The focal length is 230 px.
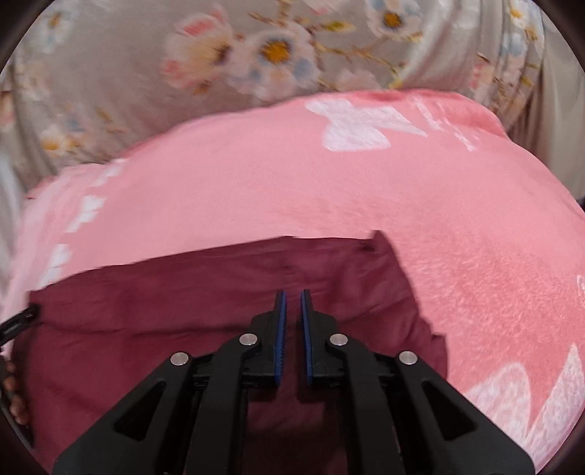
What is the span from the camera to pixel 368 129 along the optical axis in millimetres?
357

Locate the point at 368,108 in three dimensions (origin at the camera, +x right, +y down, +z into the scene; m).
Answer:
(0.181, -0.310, 0.451)

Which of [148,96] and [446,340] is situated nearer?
[446,340]

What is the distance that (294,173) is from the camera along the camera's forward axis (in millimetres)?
286

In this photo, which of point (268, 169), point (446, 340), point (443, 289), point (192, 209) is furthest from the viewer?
point (268, 169)

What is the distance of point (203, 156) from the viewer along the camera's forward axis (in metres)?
0.359

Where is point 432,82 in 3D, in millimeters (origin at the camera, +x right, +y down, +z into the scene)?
(389, -433, 421)

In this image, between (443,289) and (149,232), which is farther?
(149,232)

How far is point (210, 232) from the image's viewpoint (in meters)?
0.234

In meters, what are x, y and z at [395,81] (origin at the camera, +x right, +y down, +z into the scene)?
(0.276, -0.418, 0.446)

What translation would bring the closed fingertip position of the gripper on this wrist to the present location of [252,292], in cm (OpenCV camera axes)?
(-2.6, -0.3, 0.8)

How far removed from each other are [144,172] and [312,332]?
463mm

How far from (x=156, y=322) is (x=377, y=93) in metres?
0.642

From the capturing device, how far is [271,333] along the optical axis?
83mm

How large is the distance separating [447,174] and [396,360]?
11.55 inches

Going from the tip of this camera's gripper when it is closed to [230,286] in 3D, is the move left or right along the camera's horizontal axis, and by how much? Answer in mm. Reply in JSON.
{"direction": "left", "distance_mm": 42}

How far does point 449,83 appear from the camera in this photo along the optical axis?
0.411 m

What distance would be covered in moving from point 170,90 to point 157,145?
14.1 centimetres

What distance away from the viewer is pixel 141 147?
0.478 m

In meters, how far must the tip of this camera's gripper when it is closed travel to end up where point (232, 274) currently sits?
0.046

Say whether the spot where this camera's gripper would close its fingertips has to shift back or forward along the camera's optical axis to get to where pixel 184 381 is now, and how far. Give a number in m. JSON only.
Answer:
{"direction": "back", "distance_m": 0.076}

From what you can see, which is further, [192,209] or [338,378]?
[192,209]

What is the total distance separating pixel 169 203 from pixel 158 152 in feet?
0.713

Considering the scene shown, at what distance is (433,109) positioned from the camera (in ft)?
1.435

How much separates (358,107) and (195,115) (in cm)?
40.4

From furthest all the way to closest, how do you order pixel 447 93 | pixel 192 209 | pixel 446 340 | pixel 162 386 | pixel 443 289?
pixel 447 93 > pixel 192 209 > pixel 443 289 > pixel 446 340 > pixel 162 386

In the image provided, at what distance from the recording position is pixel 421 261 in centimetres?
17.1
